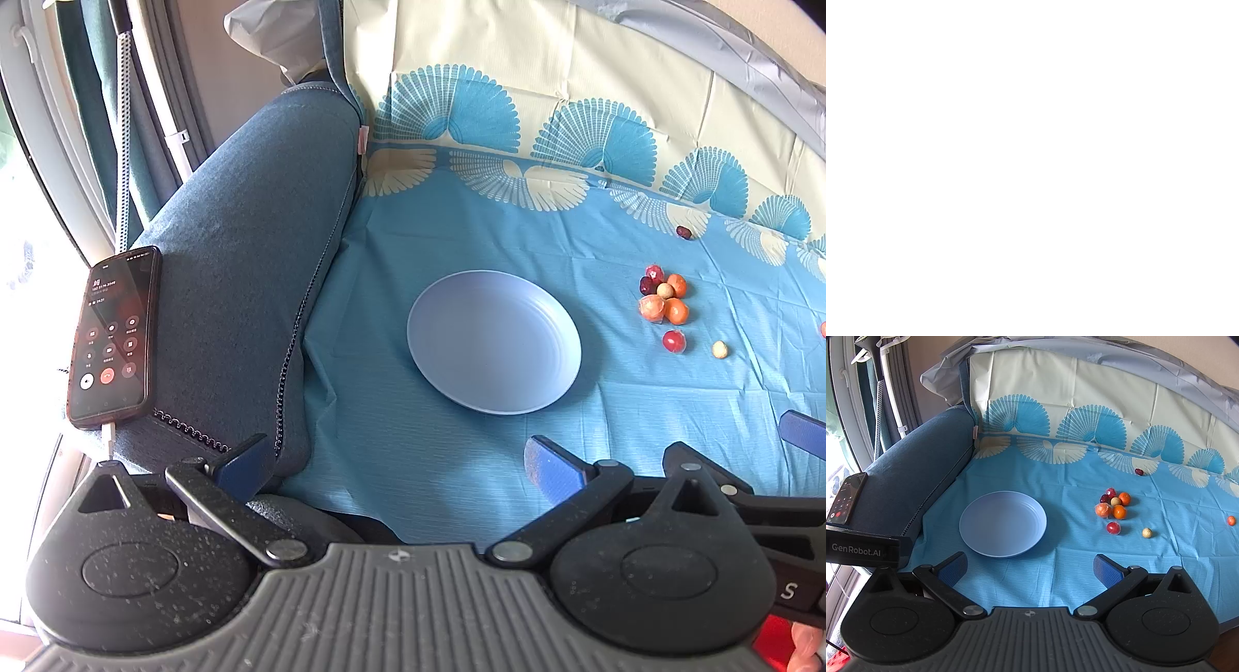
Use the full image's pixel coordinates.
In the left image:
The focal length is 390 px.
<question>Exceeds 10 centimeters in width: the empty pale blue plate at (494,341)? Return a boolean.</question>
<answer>true</answer>
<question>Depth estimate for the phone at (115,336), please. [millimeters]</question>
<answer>232 millimeters</answer>
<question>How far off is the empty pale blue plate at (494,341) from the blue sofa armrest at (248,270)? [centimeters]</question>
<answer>27.9 centimeters</answer>
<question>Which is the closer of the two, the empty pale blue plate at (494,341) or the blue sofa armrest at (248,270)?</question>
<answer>the blue sofa armrest</answer>
